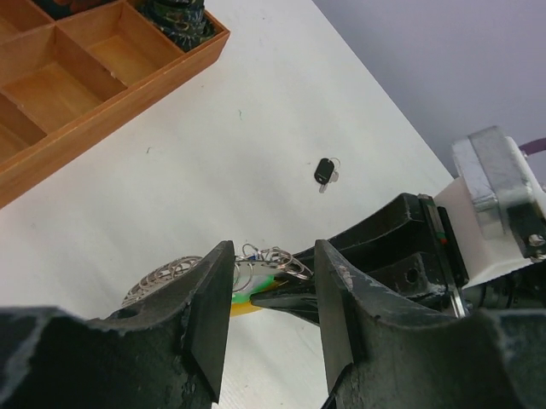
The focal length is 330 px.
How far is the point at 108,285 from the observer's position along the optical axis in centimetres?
26.9

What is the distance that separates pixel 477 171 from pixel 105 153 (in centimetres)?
30.6

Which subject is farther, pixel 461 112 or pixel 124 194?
pixel 461 112

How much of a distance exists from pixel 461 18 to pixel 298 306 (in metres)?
0.613

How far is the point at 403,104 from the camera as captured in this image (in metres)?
0.711

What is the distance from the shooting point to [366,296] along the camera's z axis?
0.275 feet

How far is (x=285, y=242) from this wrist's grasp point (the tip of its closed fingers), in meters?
0.231

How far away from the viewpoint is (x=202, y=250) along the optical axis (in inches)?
12.73

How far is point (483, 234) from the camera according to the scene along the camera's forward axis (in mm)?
164

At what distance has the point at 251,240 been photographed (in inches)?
14.04

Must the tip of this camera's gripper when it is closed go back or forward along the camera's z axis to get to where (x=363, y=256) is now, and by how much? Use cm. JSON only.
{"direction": "forward", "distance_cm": 6.8}

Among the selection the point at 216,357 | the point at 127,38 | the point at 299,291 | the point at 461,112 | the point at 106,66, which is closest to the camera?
the point at 216,357

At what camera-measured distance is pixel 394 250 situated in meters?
0.209

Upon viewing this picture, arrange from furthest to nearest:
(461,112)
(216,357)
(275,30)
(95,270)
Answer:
(461,112)
(275,30)
(95,270)
(216,357)

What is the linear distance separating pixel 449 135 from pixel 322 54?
31.5 centimetres

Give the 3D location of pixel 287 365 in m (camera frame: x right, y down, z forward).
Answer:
(0.009, 0.154, 0.316)

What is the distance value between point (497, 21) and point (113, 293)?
0.692 metres

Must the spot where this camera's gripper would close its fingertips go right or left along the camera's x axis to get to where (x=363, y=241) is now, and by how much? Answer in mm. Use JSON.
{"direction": "right", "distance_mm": 56}

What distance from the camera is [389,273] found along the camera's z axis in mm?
191

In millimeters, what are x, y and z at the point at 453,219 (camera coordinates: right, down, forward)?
(102, 9, 193)

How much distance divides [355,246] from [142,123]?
0.262 m

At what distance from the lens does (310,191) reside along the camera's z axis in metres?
0.434

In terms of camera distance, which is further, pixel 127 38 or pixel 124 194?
pixel 127 38

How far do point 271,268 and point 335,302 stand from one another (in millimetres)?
120

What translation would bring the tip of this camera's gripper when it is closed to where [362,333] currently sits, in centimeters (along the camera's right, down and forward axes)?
(1.9, 0.7, -8.3)

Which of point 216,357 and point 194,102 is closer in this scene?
point 216,357

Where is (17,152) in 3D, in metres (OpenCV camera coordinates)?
(-0.215, -0.043, 0.272)
